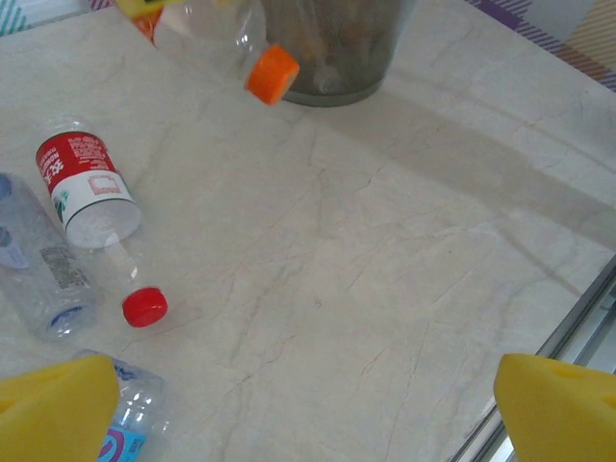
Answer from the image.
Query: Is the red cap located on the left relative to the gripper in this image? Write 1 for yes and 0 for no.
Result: 1
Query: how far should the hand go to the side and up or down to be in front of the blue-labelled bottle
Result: Left: 110 mm, then down: 139 mm.
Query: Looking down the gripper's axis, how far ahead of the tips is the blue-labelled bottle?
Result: Around 88 mm.
